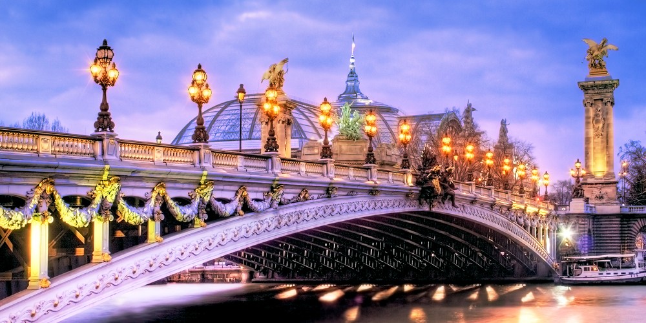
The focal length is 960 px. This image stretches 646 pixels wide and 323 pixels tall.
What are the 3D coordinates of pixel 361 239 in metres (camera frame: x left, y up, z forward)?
(-2.15, -4.36, 53.88)

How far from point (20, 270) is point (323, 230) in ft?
65.8

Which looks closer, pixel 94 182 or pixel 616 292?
pixel 94 182

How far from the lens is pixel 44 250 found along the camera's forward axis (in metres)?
21.8

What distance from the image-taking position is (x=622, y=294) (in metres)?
58.5

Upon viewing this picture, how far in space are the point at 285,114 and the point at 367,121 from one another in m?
21.3

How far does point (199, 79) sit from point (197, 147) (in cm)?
224

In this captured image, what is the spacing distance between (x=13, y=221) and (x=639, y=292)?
47698mm

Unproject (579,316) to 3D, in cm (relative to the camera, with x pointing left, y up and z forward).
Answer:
(-1264, -761, 4734)

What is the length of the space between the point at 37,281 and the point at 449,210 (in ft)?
99.7

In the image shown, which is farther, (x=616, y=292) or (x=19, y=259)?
(x=616, y=292)

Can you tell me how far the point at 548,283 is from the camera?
7038 centimetres

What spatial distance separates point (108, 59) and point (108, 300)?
36.1 meters

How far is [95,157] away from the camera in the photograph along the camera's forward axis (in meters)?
22.8

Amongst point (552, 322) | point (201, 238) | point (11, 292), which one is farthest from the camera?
point (552, 322)

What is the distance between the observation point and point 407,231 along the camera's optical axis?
5106 centimetres

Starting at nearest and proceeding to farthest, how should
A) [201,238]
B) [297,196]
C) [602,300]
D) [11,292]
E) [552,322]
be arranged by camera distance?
[11,292] → [201,238] → [297,196] → [552,322] → [602,300]

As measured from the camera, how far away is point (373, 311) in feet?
164

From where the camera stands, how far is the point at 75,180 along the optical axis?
22312 mm

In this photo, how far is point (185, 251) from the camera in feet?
87.7

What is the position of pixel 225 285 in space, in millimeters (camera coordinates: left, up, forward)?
(7223, -9178, 71000)

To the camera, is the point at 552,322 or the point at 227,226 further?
the point at 552,322

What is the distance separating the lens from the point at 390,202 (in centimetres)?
4138
